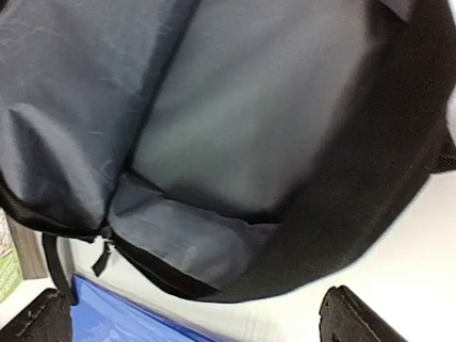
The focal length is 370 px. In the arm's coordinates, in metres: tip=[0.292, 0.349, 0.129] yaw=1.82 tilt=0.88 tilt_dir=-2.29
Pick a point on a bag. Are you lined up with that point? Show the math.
Bag: at (212, 66)
Going straight down, the gripper lands at: (291, 269)
Error right in the image ≈ -0.070 m
Error up in the image ≈ 0.125 m
Image right, in the arm's axes = (cos(yaw), sin(yaw)) = (cos(1.82), sin(1.82)) = (-0.247, 0.969)
Image up, in the arm's axes = (-sin(yaw), cos(yaw)) = (-0.969, -0.247)
Move = error right * image right + error up * image up = -0.070 * (-0.247, 0.969) + 0.125 * (-0.969, -0.247) = (-0.104, -0.099) m
Goal = tip + move = (0.292, 0.349) + (-0.104, -0.099) = (0.188, 0.250) m
Length of the move = sqrt((-0.104)^2 + (-0.099)^2) = 0.144 m
Lined up (within 0.02 m)? 0.144 >= 0.02, so no
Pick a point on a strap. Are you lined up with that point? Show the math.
Strap: at (59, 272)
Going straight down, the gripper lands at: (291, 269)
Error right in the image ≈ -0.260 m
Error up in the image ≈ -0.042 m
Image right, in the arm's axes = (cos(yaw), sin(yaw)) = (cos(1.82), sin(1.82)) = (-0.247, 0.969)
Image up, in the arm's axes = (-sin(yaw), cos(yaw)) = (-0.969, -0.247)
Move = error right * image right + error up * image up = -0.260 * (-0.247, 0.969) + (-0.042) * (-0.969, -0.247) = (0.105, -0.242) m
Goal = tip + move = (0.292, 0.349) + (0.105, -0.242) = (0.397, 0.107) m
Length of the move = sqrt(0.105^2 + (-0.242)^2) = 0.264 m
Lined up (within 0.02 m)? 0.264 >= 0.02, so no
